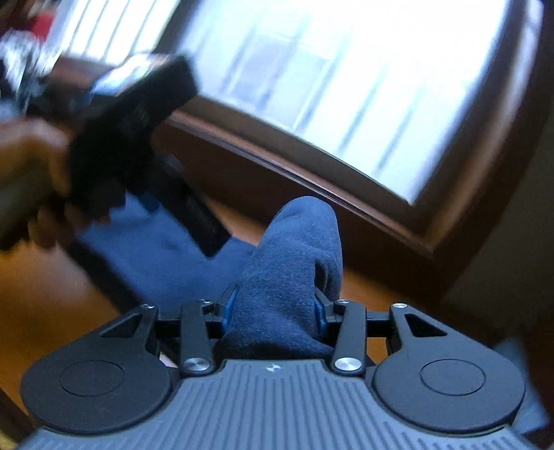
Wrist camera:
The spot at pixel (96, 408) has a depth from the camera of 3.4 centimetres.
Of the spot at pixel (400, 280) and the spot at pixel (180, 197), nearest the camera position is the spot at pixel (180, 197).
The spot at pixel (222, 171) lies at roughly 42.3 centimetres from the camera.
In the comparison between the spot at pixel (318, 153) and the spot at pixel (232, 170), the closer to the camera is the spot at pixel (232, 170).
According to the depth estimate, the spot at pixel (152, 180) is 15.1 centimetres from the camera.
